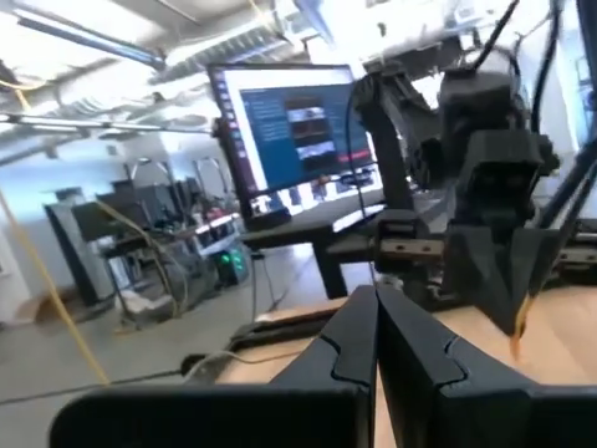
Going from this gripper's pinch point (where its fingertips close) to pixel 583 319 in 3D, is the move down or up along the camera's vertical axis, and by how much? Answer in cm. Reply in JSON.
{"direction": "down", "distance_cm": 11.1}

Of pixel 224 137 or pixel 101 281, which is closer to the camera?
pixel 224 137

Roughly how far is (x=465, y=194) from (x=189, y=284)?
4577mm

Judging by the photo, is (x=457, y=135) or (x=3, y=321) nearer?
(x=457, y=135)

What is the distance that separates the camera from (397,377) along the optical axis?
80 mm

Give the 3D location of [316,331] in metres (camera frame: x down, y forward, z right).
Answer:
(0.201, 0.753, 0.035)

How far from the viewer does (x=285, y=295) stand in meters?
3.718

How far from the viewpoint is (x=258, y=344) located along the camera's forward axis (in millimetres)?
784

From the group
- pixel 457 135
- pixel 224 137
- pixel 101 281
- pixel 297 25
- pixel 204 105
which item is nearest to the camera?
pixel 457 135

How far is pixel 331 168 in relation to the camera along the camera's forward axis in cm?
151.8

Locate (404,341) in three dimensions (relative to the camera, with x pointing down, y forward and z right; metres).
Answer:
(0.022, 0.073, 0.020)

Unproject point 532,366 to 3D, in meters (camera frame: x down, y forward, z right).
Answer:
(0.172, 0.458, 0.283)

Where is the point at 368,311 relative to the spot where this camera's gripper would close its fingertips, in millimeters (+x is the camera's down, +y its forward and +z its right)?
(-1, -23, -5)

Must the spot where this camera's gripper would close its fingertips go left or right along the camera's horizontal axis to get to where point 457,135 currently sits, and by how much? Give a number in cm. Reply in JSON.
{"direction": "right", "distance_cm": 11.5}

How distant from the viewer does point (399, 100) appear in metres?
0.489

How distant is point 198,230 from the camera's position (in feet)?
16.122

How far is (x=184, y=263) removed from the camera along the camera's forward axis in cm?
470.7

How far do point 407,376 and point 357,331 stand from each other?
1.2 centimetres

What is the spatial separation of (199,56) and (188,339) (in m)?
2.958

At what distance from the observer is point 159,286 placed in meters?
4.672

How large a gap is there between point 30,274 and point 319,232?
5536mm

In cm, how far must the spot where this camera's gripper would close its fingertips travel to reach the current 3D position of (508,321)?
17.6

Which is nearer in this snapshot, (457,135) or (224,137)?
(457,135)

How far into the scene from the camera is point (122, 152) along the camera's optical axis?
5.549 metres

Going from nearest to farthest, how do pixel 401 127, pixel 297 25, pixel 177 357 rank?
pixel 401 127
pixel 177 357
pixel 297 25

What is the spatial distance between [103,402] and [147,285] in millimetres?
4993

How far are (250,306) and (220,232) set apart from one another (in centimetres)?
150.4
